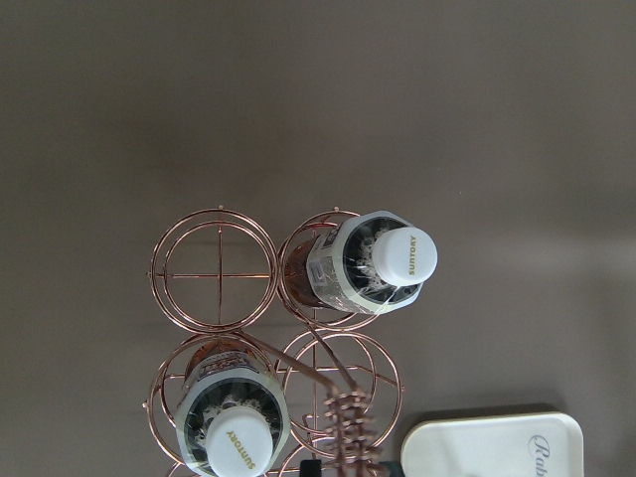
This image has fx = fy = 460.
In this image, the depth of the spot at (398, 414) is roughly 52 centimetres.
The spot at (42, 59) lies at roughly 45 centimetres from the camera.
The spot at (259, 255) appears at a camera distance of 49 centimetres.
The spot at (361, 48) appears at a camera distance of 51 centimetres.
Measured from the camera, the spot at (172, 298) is 47 centimetres away.
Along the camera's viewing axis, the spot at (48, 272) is 45 centimetres out.
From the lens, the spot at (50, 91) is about 45 centimetres away.
